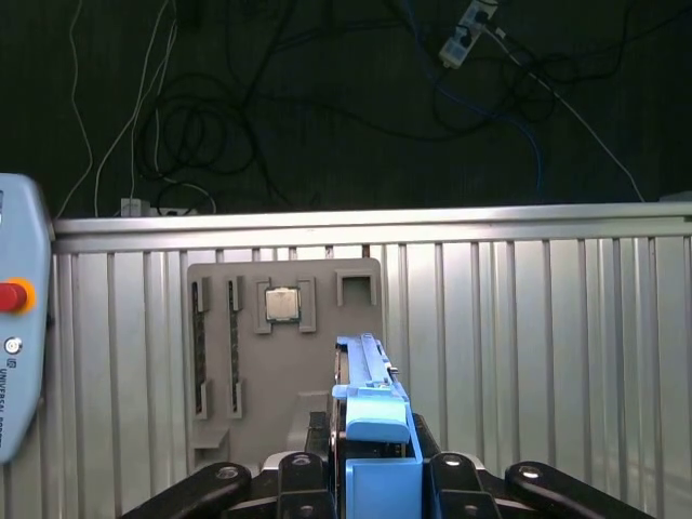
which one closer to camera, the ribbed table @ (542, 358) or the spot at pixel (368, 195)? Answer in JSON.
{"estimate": "ribbed table @ (542, 358)"}
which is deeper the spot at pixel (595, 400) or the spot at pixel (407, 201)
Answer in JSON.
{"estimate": "spot at pixel (407, 201)"}
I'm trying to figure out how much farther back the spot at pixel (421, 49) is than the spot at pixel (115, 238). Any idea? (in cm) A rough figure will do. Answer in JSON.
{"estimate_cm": 85}
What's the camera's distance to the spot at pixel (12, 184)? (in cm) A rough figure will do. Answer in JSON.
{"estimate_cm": 43}
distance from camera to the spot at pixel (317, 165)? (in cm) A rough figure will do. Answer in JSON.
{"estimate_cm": 132}
